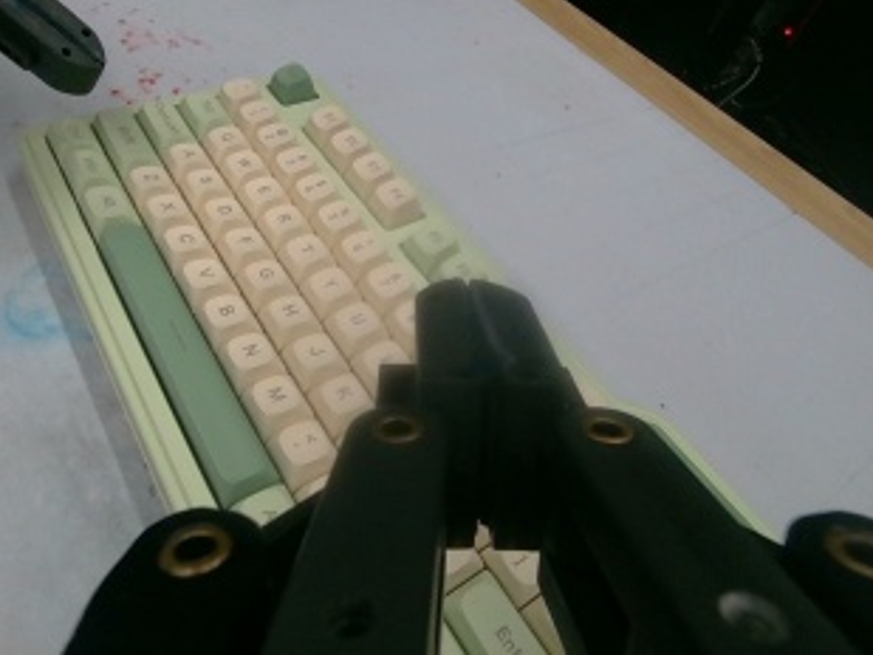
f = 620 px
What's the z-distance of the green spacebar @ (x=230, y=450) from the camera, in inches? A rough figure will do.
About 7 in.
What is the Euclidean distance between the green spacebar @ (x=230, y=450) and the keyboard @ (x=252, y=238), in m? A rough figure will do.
Roughly 0.09 m in a straight line.
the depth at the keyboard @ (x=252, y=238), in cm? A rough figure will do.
23 cm.
